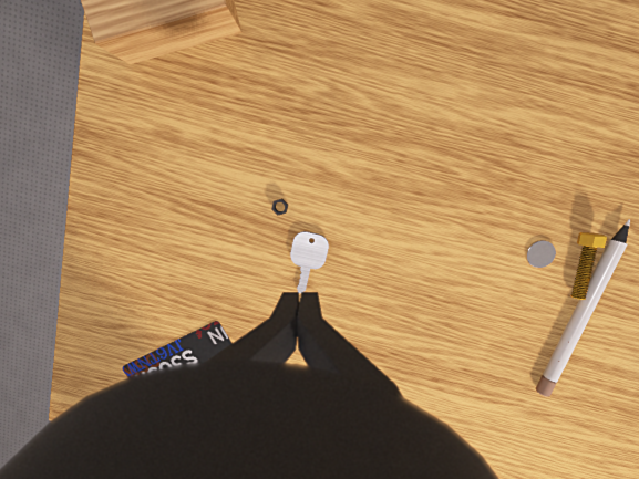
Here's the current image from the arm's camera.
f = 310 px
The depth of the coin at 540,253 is 20.9 centimeters.
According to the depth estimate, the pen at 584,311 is 20.9 centimeters from the camera.
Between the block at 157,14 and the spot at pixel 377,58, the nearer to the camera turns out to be the block at 157,14.
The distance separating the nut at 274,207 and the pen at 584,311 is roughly 21.5 centimeters.
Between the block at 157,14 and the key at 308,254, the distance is 15.4 centimeters.
